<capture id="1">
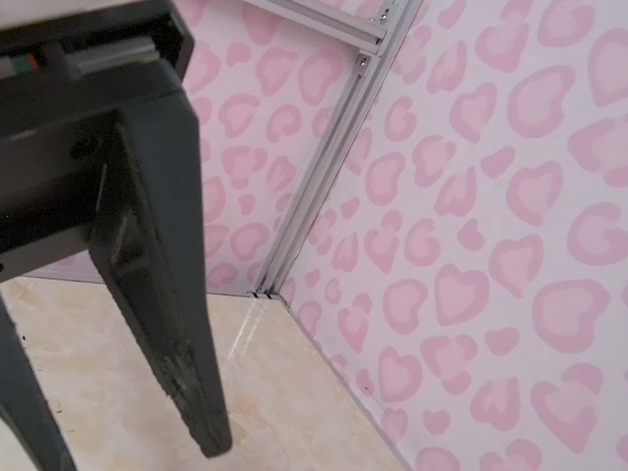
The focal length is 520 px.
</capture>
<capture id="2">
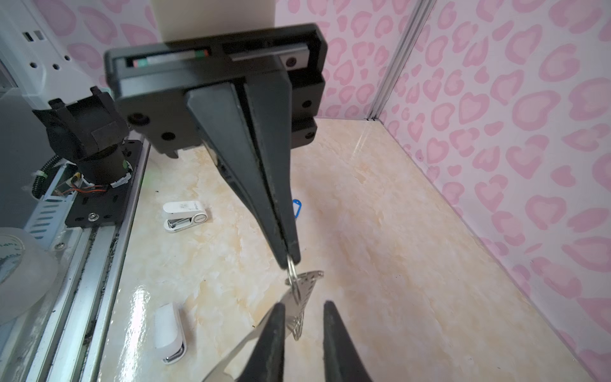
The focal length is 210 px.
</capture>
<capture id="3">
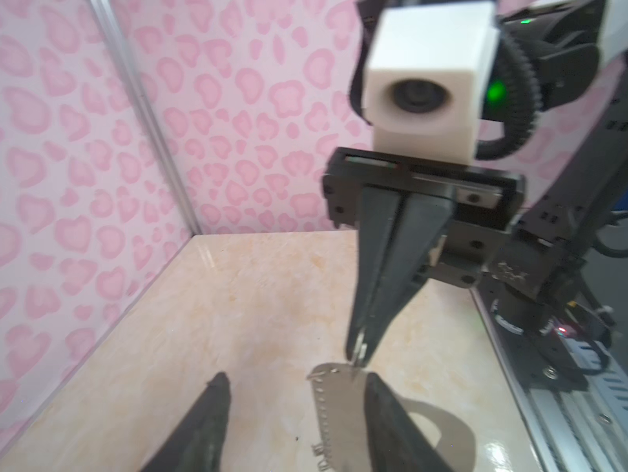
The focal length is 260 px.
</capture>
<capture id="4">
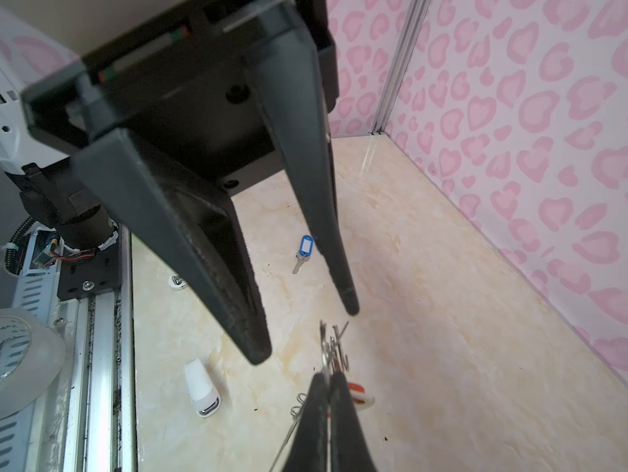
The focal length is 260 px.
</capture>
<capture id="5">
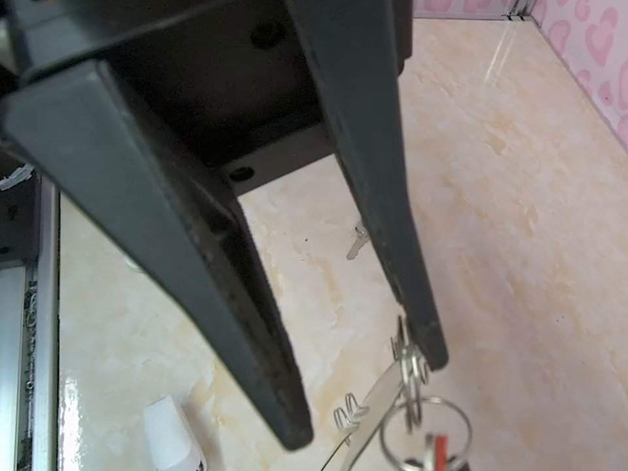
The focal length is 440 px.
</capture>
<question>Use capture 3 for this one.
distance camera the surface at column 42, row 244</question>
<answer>About 17.4 inches</answer>
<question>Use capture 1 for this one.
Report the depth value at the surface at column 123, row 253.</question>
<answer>About 5.5 inches</answer>
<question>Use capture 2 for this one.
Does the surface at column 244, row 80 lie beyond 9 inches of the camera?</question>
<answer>No</answer>
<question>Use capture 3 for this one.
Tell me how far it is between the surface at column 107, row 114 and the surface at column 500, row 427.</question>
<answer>About 34.4 inches</answer>
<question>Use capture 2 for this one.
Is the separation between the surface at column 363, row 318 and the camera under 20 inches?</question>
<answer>Yes</answer>
